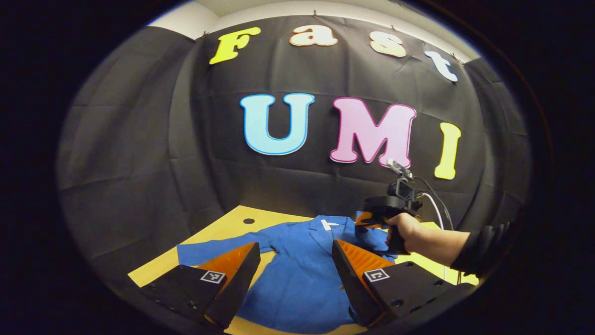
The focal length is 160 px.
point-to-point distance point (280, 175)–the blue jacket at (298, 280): 57.0 cm.
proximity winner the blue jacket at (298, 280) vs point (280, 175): The blue jacket at (298, 280).
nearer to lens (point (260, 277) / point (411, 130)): Point (260, 277).
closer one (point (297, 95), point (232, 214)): Point (297, 95).
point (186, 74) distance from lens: 70.4 cm.
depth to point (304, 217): 85.2 cm.
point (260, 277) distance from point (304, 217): 50.7 cm.
